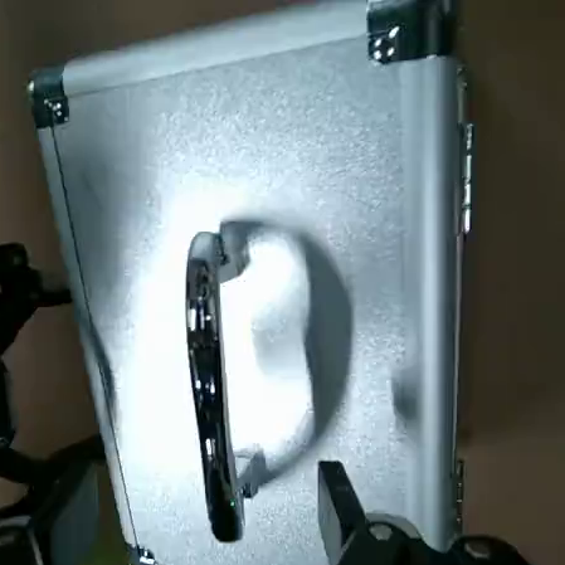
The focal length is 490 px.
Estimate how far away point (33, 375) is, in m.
0.49
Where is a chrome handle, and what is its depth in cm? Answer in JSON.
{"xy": [208, 391], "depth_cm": 14.9}
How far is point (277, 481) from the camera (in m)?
0.20
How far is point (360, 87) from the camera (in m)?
0.14
